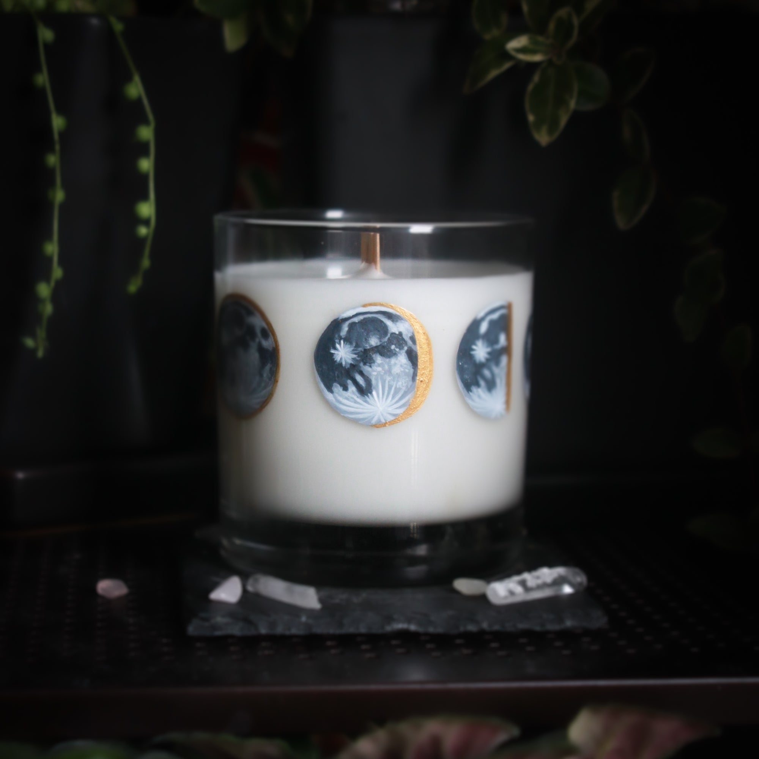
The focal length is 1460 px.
How wide should I open the fingers to get around the white wax candle @ 366,454?
(A) 79 millimeters
(B) 122 millimeters
Answer:
(A)
how far is the clear quartz crystal @ 536,585 from the black slate coaster @ 380,605 in real life
(A) 76 millimeters
(B) 21 millimeters
(C) 40 millimeters
(D) 11 millimeters
Answer:
(C)
Is the breadth of the clear glass candle jar @ 372,392 smaller than 40 millimeters?
(A) No
(B) Yes
Answer:
(A)
What gripper opening do I need for the clear quartz crystal @ 536,585?
Answer:
7 millimeters
Please tell me how long the black slate coaster @ 380,605 is.
(A) 204 millimeters
(B) 101 millimeters
Answer:
(B)
